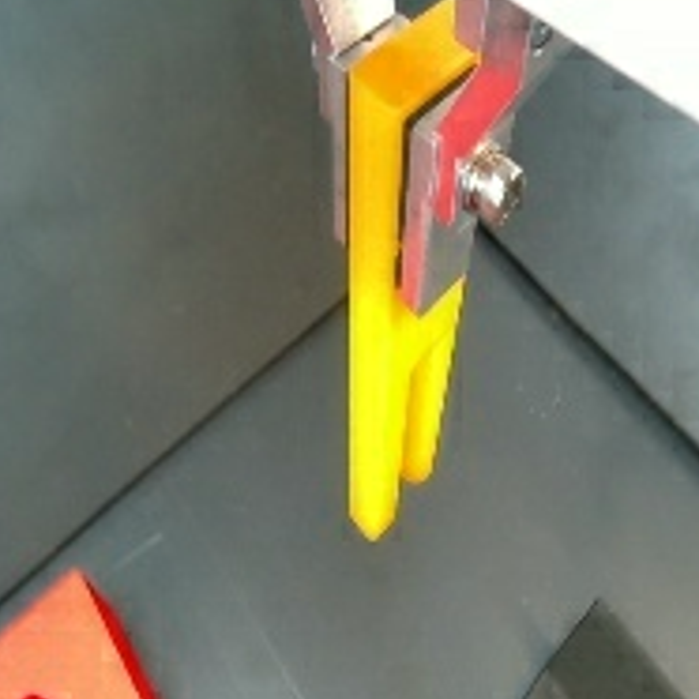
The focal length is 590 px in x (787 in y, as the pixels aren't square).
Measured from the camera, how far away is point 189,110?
1.091 ft

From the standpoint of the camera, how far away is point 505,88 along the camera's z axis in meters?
0.11

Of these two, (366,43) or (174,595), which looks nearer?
(366,43)

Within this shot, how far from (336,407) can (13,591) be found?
7.63 inches

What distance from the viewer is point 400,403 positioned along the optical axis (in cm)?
19.0

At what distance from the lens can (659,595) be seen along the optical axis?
326mm

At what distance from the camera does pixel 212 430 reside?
0.36m

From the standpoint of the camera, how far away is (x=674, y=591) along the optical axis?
327mm

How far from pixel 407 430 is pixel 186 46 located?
0.697ft

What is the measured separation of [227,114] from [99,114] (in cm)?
6.9

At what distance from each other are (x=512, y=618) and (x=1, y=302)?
0.29m

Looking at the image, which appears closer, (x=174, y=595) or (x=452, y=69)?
(x=452, y=69)

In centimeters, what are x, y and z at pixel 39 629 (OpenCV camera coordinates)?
(-13.8, 9.4, 26.1)

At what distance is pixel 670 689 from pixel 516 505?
10.6 centimetres

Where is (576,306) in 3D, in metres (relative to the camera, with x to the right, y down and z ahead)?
(0.153, -0.022, 0.392)

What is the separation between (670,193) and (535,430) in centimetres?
14.0

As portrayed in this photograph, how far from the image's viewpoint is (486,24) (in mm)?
102

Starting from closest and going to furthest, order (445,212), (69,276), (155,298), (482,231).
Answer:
1. (445,212)
2. (69,276)
3. (155,298)
4. (482,231)

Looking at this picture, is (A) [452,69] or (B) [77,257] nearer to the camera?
(A) [452,69]

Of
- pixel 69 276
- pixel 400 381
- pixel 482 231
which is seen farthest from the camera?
pixel 482 231

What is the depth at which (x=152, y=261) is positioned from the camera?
0.33 m

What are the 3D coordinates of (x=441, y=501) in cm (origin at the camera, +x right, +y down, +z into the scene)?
(5.5, 6.7, 34.6)

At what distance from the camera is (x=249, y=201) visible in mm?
356
